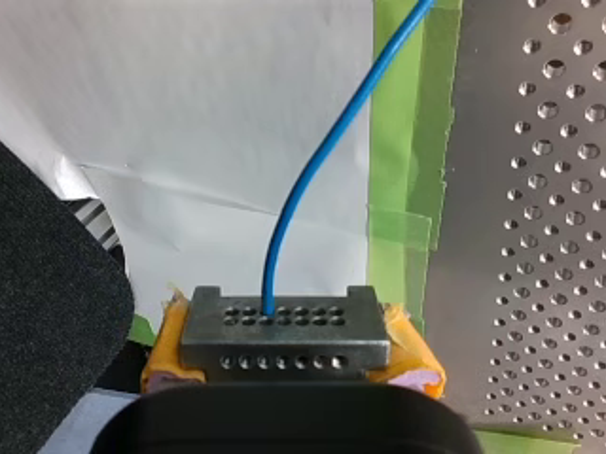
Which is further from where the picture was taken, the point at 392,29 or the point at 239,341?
the point at 392,29

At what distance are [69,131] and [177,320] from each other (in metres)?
0.387

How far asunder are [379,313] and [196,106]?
28.6 centimetres

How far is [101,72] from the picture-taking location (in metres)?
0.396

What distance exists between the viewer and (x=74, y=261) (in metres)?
0.517

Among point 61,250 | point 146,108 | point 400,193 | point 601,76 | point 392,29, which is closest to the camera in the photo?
point 601,76

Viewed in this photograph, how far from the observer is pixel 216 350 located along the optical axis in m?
0.112

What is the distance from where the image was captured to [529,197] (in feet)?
0.998

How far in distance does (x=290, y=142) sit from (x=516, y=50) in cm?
13.9

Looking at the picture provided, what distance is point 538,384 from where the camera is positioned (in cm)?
39.2

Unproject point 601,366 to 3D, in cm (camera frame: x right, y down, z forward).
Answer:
(18.4, 8.6, 36.2)

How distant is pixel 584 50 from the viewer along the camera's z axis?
0.825 ft

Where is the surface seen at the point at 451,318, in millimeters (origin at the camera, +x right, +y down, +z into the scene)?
(99, 61, 385)

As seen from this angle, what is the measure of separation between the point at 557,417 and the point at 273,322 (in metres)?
0.359

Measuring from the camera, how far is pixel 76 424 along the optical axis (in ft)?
1.970

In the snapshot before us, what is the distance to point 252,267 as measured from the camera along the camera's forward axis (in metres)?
0.449

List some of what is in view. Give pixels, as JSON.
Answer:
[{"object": "blue cable", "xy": [311, 169]}]

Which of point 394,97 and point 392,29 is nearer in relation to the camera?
point 392,29
